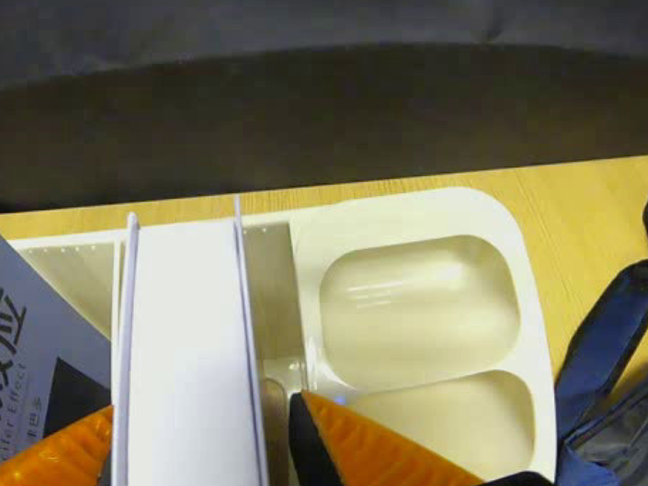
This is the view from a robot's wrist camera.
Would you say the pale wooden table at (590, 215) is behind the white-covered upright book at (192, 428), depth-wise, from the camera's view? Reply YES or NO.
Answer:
YES
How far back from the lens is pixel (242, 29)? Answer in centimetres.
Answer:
29.1 centimetres
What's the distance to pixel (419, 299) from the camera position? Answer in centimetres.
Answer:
20.3 centimetres
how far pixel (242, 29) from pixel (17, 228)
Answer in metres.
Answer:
0.319 metres
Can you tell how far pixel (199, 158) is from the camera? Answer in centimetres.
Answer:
39.5 centimetres
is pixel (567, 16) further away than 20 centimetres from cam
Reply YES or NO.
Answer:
YES
